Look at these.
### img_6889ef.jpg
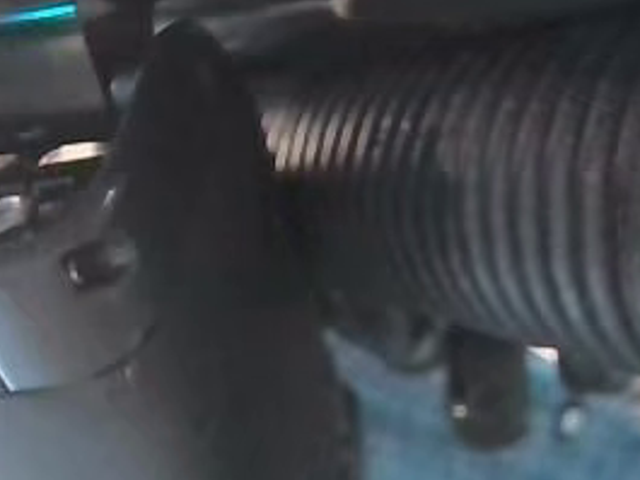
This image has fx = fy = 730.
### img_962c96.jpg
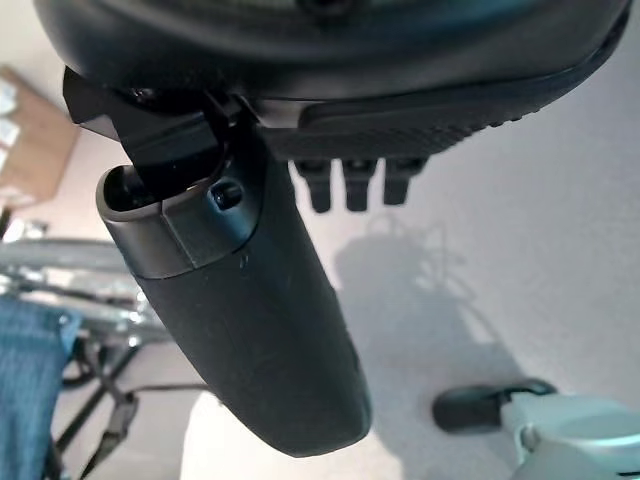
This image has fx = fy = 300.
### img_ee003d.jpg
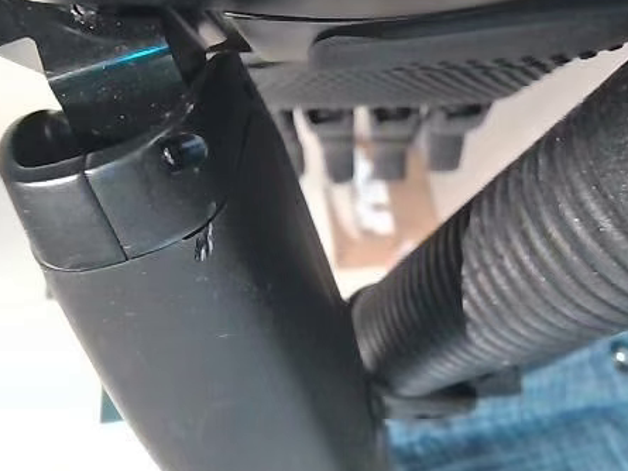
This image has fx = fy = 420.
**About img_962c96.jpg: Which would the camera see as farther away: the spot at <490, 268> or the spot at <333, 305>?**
The spot at <490, 268>, by depth.

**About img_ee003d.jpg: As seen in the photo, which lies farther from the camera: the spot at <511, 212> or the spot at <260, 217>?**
The spot at <511, 212> is the farther one.

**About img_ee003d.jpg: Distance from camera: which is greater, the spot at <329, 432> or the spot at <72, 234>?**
I think the spot at <329, 432>.

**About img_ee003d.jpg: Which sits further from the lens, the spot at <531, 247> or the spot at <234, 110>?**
That would be the spot at <531, 247>.

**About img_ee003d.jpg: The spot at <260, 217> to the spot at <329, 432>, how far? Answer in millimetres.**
Around 53 mm.

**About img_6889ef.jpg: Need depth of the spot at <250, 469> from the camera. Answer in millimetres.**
About 76 mm.

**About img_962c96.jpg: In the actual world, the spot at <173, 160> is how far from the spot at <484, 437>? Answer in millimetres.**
Close to 569 mm.

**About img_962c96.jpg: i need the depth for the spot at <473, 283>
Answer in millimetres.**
It's roughly 526 mm from the lens.

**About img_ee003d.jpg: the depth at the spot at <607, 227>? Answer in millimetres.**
It's 81 mm away.

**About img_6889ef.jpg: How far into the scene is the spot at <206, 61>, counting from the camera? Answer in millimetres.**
It's about 72 mm away.

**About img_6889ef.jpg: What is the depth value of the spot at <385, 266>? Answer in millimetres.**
The spot at <385, 266> sits about 82 mm away.

